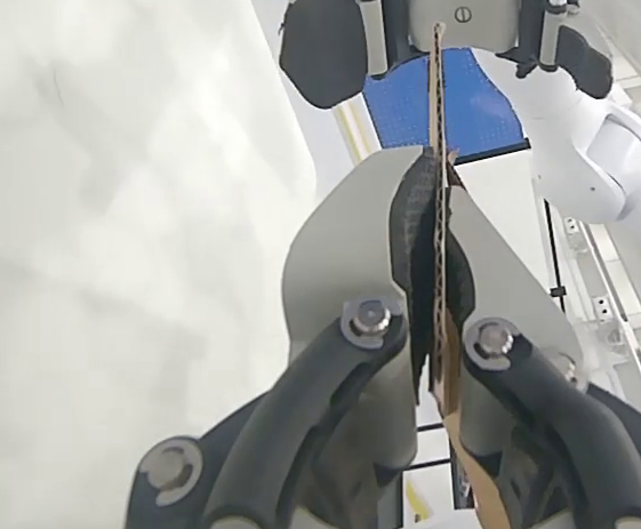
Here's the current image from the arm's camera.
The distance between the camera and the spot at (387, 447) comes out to 9.7 cm.
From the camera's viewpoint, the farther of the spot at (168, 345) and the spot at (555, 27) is the spot at (168, 345).
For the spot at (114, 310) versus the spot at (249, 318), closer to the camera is the spot at (114, 310).
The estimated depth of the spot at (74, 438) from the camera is 27.6 cm.
